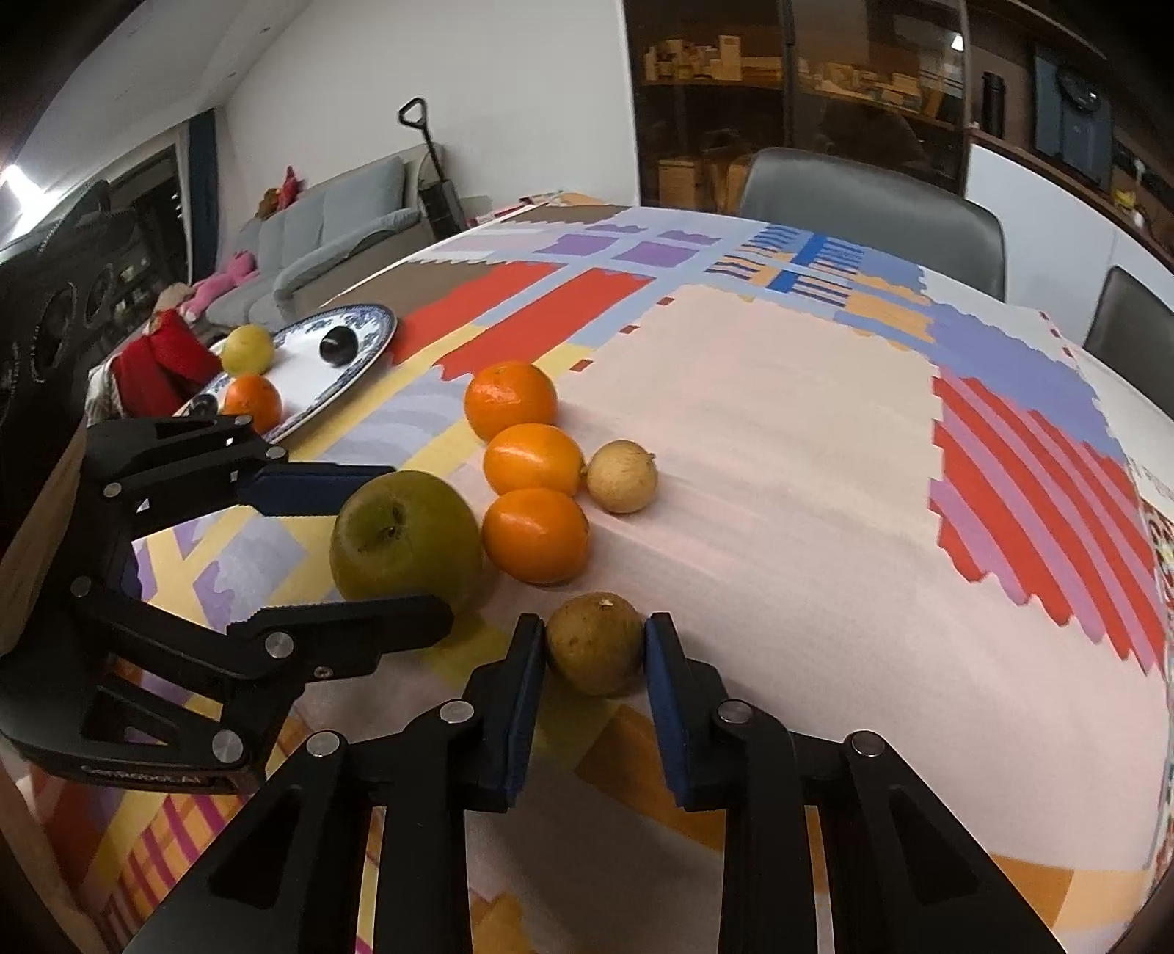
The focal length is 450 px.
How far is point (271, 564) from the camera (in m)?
0.17
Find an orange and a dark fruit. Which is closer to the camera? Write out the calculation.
Orange: at (536, 534), depth: about 13.4 cm
Dark fruit: at (340, 343), depth: about 26.4 cm
Depths: 13.4 < 26.4
Answer: orange
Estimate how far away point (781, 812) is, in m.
0.05
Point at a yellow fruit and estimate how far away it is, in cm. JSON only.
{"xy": [246, 352], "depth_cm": 27.1}
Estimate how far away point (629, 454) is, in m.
0.15
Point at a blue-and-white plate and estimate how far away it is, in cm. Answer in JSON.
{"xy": [303, 379], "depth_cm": 27.4}
